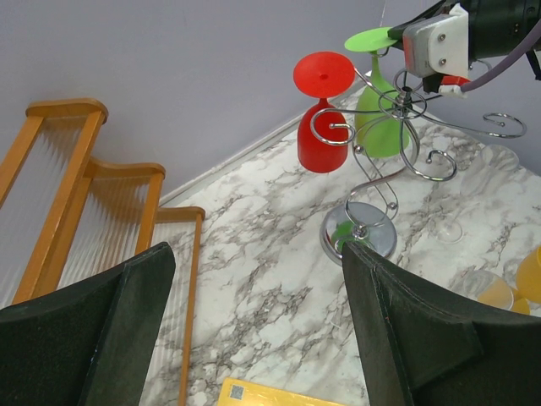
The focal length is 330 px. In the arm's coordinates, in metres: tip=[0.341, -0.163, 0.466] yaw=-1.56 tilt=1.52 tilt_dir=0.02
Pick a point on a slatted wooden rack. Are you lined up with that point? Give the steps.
Slatted wooden rack: at (63, 111)
Going straight down, the gripper lands at: (281, 393)
Gap right in the picture: about -0.288 m
Gap up in the picture: about 0.306 m
Picture right, in the arm's axes = (cos(yaw), sin(yaw)) = (cos(-1.56), sin(-1.56)) = (0.011, -1.000)
Picture up, in the arm's axes = (-sin(yaw), cos(yaw)) = (1.000, 0.011)
Move = gap right * picture right + gap up * picture up = -0.288 * (0.011, -1.000) + 0.306 * (1.000, 0.011) = (0.303, 0.291) m
Target = tip + move = (0.341, -0.163) + (0.303, 0.291) = (0.644, 0.128) m
Length of the move = sqrt(0.303^2 + 0.291^2) = 0.420 m
Lined up (within 0.02 m)? 0.420 >= 0.02, so no
